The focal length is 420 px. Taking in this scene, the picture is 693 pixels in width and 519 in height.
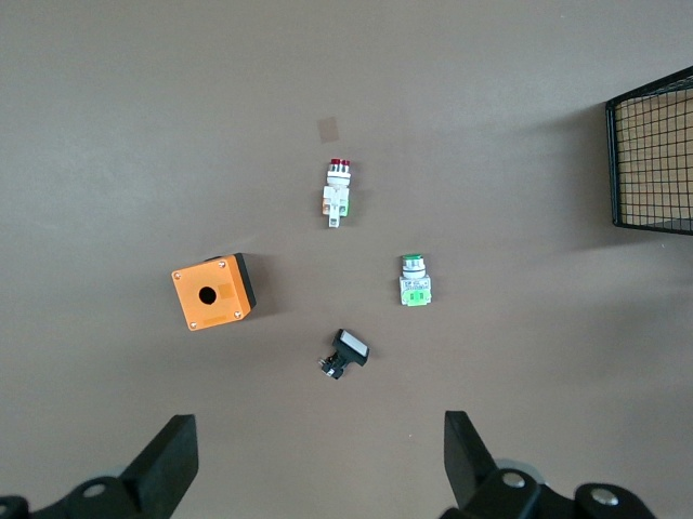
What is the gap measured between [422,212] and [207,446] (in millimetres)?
452

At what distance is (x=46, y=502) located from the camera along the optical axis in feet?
2.067

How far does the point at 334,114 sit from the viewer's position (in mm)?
524

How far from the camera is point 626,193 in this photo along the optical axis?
1.714 feet

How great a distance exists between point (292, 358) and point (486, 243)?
30.2cm

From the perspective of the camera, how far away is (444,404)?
0.582 metres

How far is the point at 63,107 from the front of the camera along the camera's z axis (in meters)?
0.534

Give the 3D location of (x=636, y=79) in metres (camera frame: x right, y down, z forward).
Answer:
(0.348, -0.225, 0.506)

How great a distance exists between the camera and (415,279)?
530mm

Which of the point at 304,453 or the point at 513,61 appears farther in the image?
the point at 304,453

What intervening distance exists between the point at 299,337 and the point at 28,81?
47.8 centimetres

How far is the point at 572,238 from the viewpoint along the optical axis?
539 mm

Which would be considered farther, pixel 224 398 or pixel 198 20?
pixel 224 398

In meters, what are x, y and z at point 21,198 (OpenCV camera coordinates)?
(-0.439, -0.088, 0.555)

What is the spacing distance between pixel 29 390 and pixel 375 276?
525mm

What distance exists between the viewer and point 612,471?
0.590 m

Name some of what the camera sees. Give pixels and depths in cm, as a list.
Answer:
- table (321, 443): 59.9 cm
